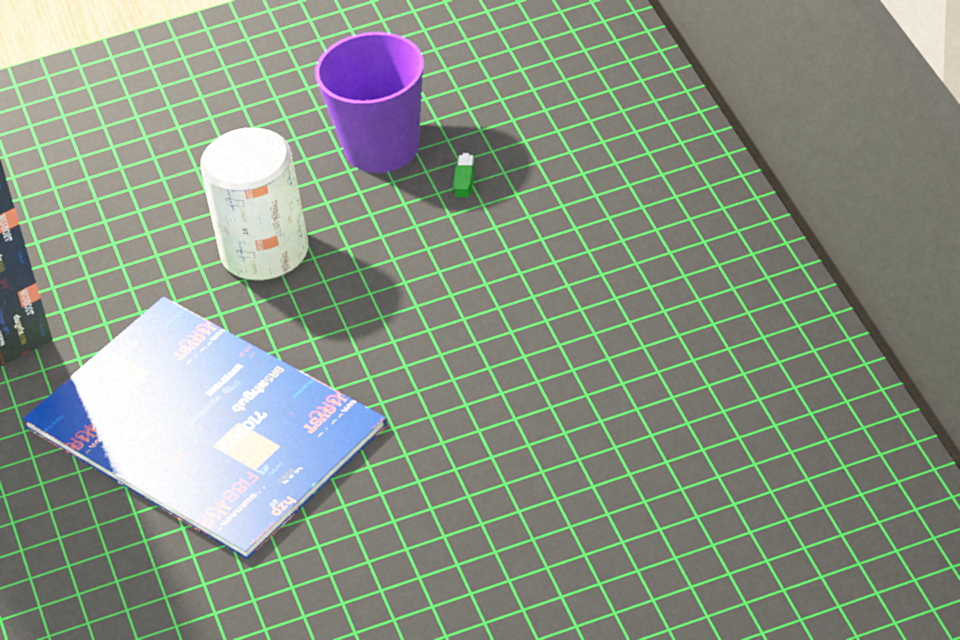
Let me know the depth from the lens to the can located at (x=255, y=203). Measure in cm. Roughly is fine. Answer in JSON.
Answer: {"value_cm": 226}
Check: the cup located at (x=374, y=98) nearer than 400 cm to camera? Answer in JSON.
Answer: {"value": true}
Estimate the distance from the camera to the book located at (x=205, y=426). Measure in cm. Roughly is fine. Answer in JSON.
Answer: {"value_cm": 220}
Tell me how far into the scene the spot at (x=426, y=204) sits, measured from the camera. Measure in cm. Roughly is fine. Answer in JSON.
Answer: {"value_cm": 237}
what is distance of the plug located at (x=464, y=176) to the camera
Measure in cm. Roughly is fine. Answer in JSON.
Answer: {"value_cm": 237}
